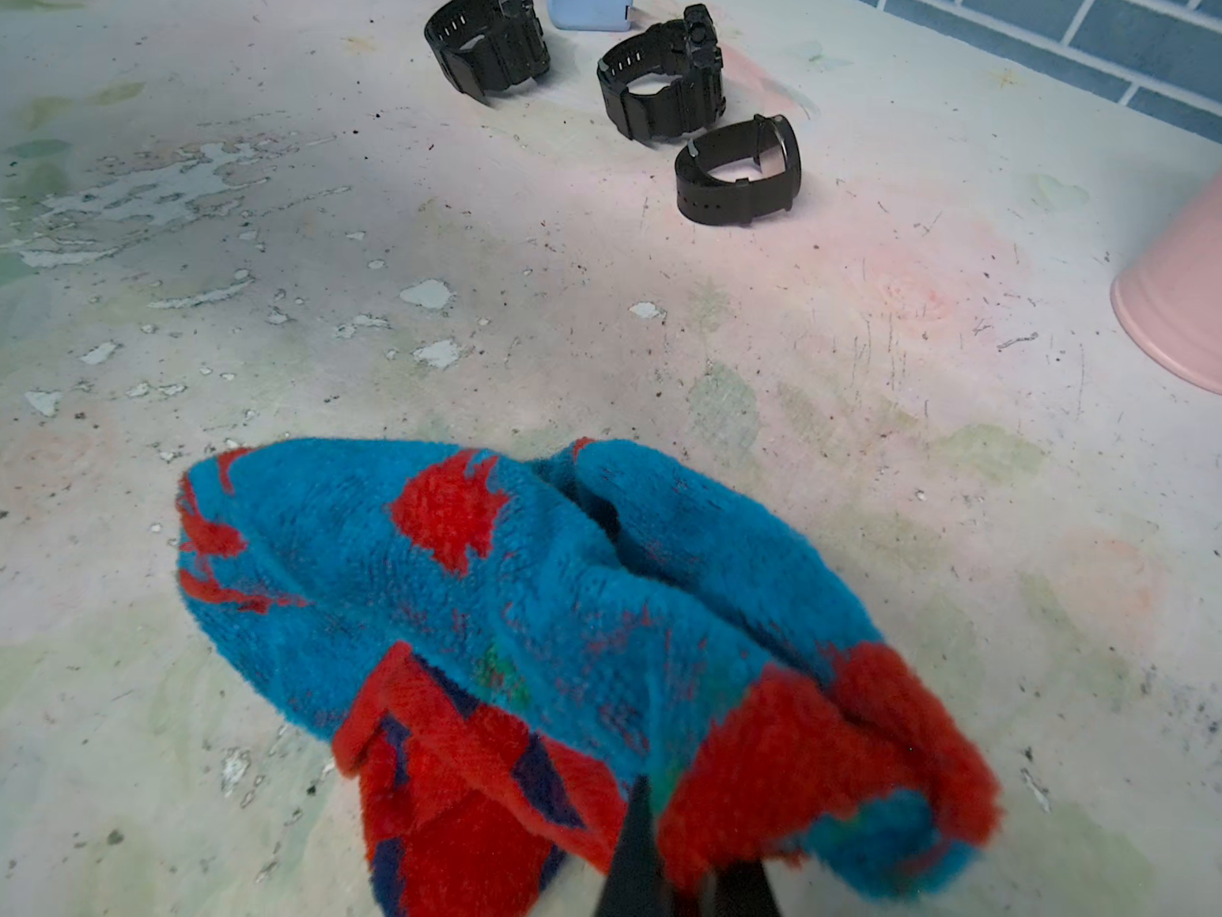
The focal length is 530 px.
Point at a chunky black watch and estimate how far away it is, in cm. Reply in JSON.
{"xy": [673, 48], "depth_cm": 33.9}
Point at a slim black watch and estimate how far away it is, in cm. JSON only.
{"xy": [709, 199], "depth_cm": 28.0}
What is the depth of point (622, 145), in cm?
32.2
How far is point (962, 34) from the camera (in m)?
0.464
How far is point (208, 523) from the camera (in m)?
0.129
